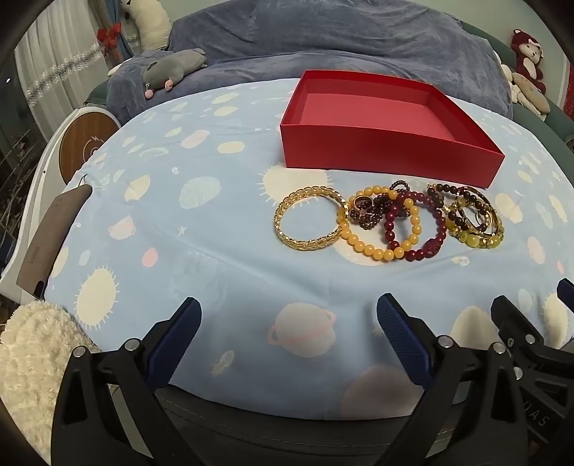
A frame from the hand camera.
What's the z-distance of the light blue cloth at column 215, row 229 from the camera, in m? Answer in a sentence.
Answer: The camera depth at the light blue cloth at column 215, row 229 is 0.175 meters.
How far is the empty red box at column 390, row 150 from me, looking through this camera, in m? Answer in a sentence.
Answer: The z-distance from the camera to the empty red box at column 390, row 150 is 0.175 meters.
What's the range from the camera to the grey plush toy at column 172, row 68, in m? Answer in a sentence.
Answer: The camera's distance to the grey plush toy at column 172, row 68 comes out to 0.773 meters.
